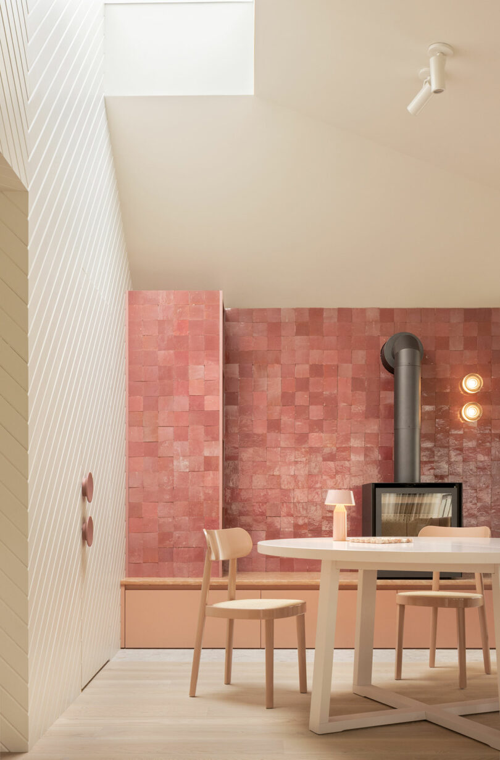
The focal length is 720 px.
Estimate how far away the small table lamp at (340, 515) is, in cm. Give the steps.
Edges: (339, 489), (340, 541)
Physical size ≈ 23.4 cm
Size in the image = sqrt((340 - 339)^2 + (541 - 489)^2) = 52 px
Distance = focal length * physical size / size in the image = 720 * 23.4 / 52 = 324.0 cm
